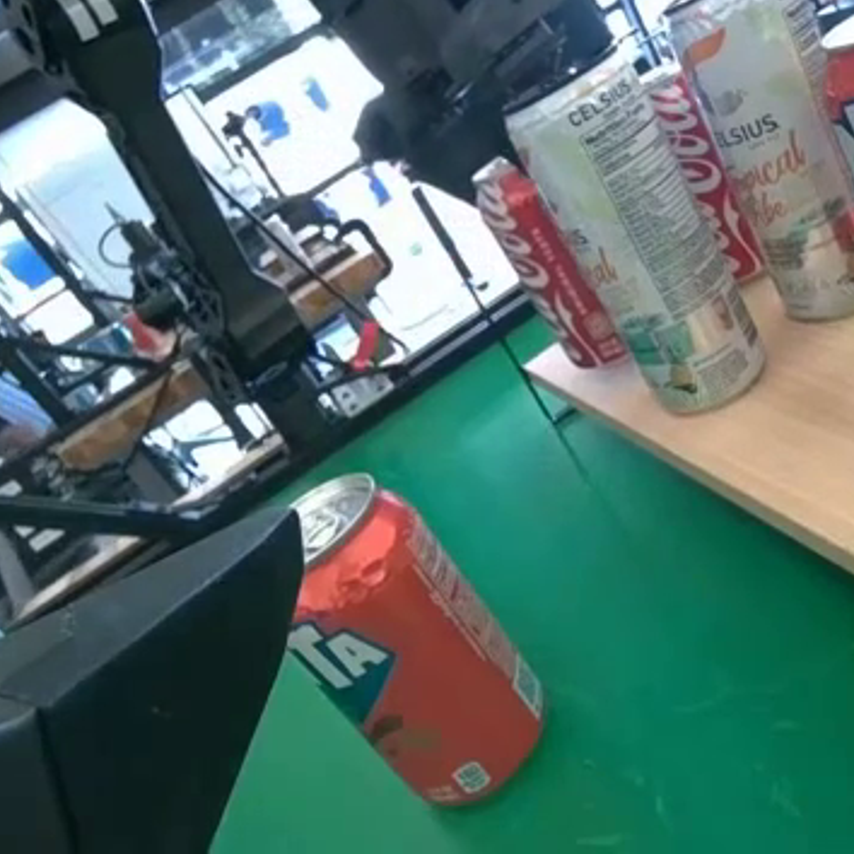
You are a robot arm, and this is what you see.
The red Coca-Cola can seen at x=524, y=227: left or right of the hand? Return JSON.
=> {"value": "left"}
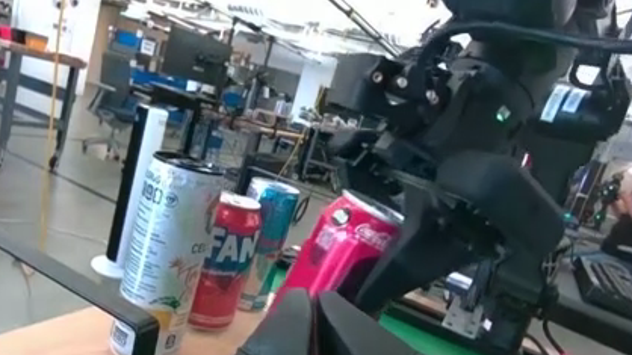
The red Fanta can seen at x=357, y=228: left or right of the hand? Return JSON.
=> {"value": "right"}
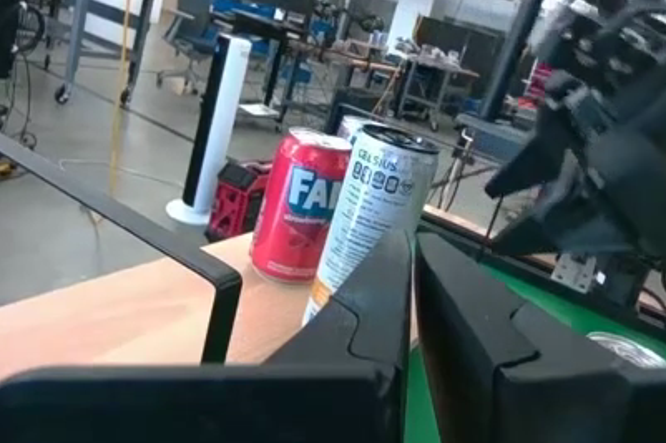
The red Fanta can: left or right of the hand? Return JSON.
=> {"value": "left"}
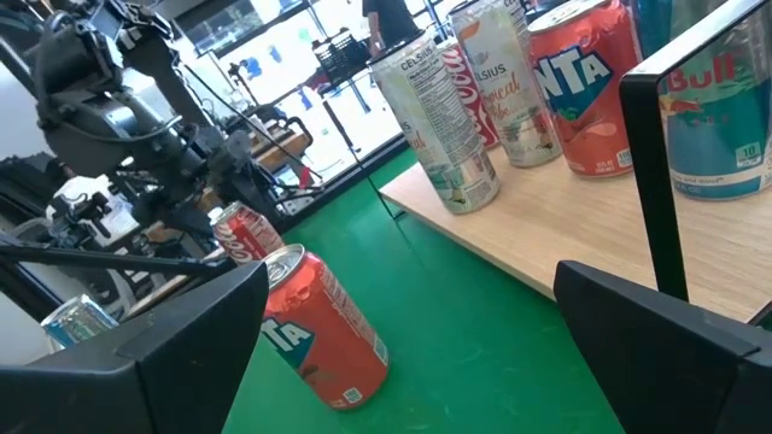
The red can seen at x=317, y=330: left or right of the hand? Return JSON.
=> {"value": "left"}
